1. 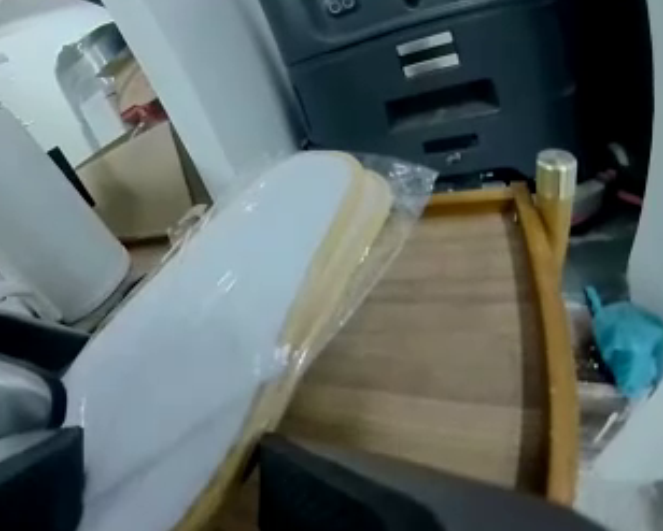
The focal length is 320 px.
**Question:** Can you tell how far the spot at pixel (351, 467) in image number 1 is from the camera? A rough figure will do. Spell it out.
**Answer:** seventy-one millimetres

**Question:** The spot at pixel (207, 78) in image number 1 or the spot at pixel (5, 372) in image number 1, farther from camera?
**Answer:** the spot at pixel (207, 78) in image number 1

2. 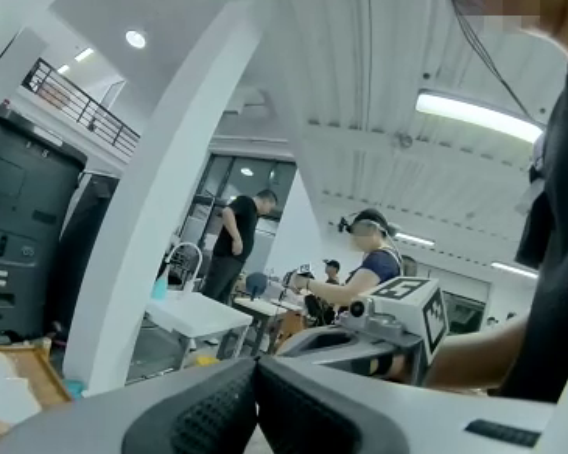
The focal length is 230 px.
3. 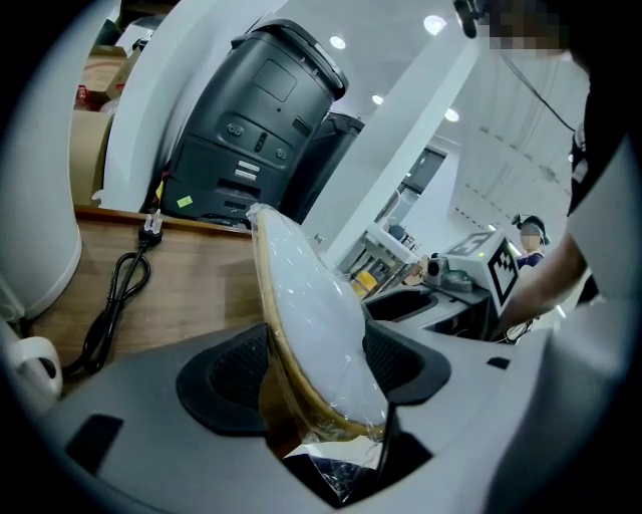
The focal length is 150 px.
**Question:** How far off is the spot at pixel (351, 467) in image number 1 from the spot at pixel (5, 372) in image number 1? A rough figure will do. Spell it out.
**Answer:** one hundred four millimetres

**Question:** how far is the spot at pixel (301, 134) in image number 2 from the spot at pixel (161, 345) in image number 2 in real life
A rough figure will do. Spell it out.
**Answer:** two thousand eight hundred twenty-two millimetres

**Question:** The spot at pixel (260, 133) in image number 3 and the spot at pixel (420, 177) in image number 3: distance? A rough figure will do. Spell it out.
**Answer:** six thousand five hundred thirteen millimetres

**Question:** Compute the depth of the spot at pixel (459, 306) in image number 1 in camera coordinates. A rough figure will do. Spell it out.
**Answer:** one hundred ninety-five millimetres

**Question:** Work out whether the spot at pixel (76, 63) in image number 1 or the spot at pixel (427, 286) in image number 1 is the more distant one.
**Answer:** the spot at pixel (76, 63) in image number 1

